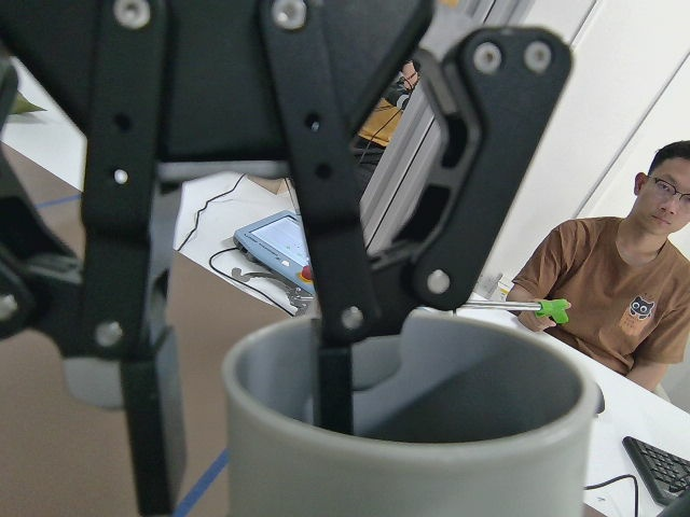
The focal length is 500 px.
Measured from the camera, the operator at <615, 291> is 1.457 metres away.
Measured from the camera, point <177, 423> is 0.122 metres away.
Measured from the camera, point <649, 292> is 1.435 metres away.
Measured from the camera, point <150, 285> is 0.103 metres away.
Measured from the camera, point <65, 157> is 0.994 metres away.
